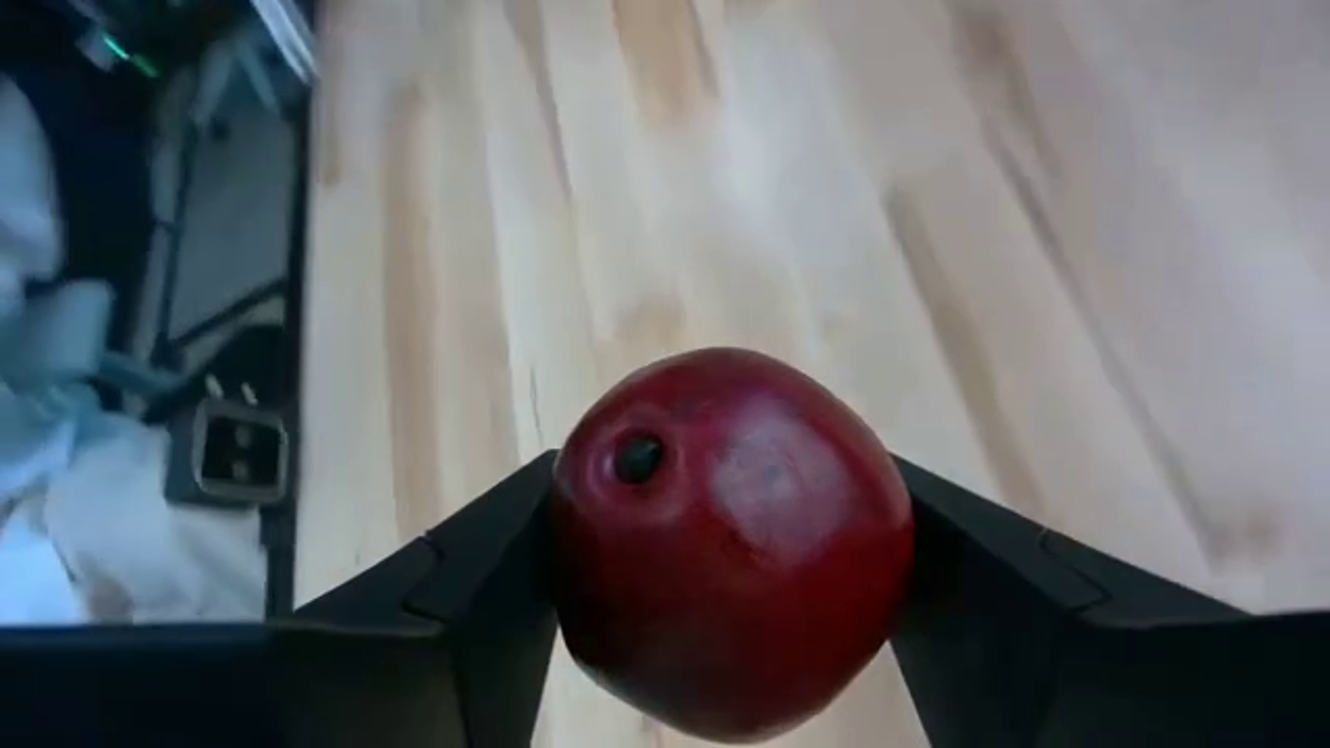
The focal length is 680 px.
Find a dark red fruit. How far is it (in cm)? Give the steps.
Position in the image: (736, 526)
Endpoints: (582, 419), (861, 668)
Span in the image = √((861 - 582)² + (668 - 419)²) = 374 px
Physical span ≈ 4.4 cm
Depth = focal length · physical span / span in the image = 680 · 4.4 / 374 = 8.0 cm
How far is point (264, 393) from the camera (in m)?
0.373
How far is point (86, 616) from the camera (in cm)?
34.5
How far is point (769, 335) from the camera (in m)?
0.262
